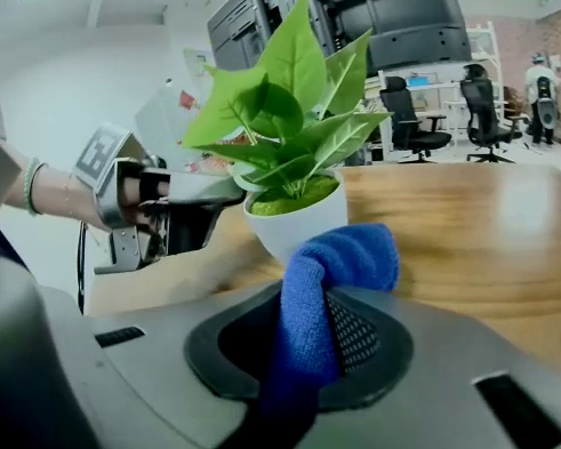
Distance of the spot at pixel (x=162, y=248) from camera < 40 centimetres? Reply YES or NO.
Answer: YES
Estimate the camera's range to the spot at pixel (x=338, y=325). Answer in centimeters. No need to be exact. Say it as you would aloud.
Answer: Eight centimetres
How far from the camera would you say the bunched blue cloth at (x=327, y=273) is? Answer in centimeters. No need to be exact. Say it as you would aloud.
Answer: Ten centimetres
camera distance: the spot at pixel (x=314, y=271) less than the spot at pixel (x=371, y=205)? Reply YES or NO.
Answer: YES
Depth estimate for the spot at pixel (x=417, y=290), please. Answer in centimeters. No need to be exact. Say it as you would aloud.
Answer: Twelve centimetres
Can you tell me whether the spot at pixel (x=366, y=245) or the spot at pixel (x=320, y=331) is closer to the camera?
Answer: The spot at pixel (x=320, y=331)
